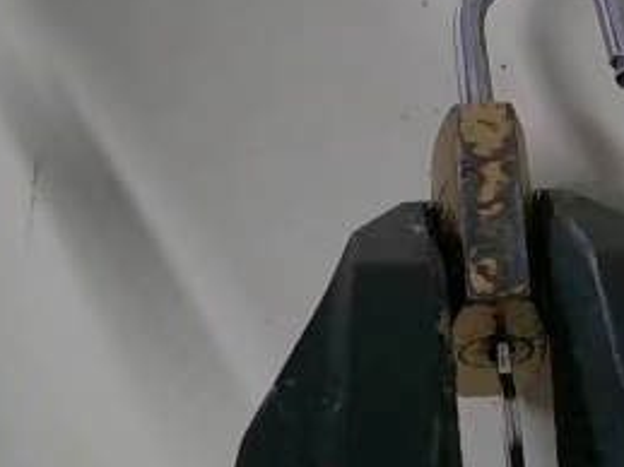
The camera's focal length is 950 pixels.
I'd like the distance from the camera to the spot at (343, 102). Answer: approx. 14.7 centimeters
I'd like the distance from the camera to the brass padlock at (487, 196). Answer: approx. 9.0 centimeters
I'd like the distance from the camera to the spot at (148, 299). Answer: approx. 17.5 centimeters
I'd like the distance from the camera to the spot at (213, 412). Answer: approx. 15.7 centimeters
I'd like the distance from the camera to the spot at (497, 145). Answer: approx. 9.2 centimeters
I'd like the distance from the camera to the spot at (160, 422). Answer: approx. 16.6 centimeters
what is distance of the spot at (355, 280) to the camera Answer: approx. 8.0 centimeters
